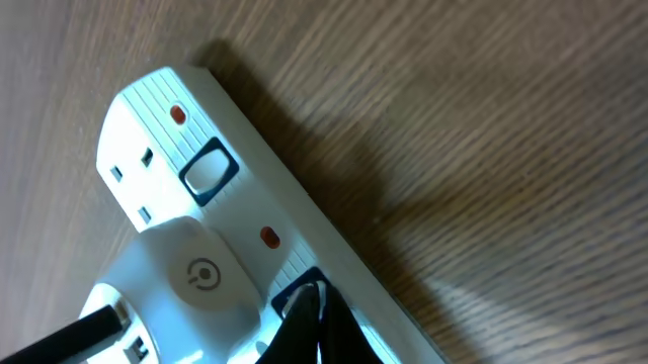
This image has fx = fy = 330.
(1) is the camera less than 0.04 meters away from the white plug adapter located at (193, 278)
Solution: nope
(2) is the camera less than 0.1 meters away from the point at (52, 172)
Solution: nope
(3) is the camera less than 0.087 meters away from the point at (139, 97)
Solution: nope
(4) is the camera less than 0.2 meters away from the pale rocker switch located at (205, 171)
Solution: yep
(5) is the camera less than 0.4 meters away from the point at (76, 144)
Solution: yep
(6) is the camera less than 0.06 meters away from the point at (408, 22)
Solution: nope
